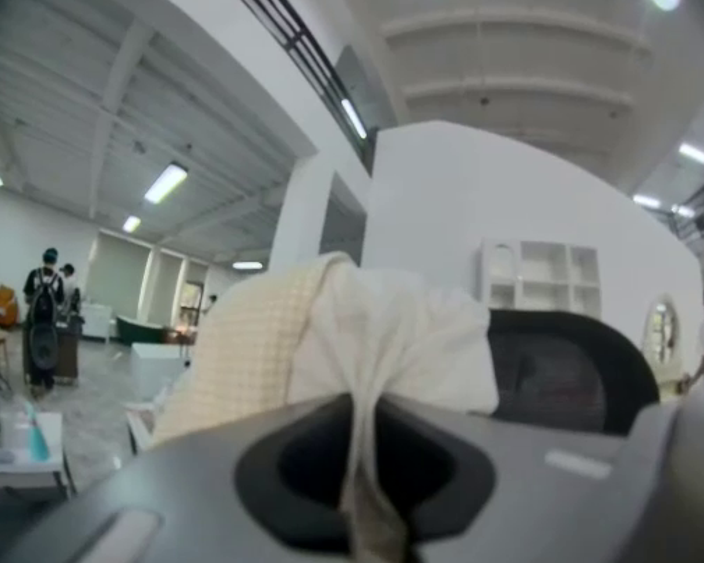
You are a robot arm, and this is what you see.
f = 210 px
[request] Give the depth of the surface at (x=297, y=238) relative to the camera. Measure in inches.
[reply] around 52.3in
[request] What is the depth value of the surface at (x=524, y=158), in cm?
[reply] around 169.6cm
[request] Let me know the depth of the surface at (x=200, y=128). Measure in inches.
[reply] around 55.8in
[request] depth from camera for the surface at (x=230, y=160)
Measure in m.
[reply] around 1.887m
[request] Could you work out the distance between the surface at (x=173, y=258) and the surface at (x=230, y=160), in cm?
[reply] around 410.4cm
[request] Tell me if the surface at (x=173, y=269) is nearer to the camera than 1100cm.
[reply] yes
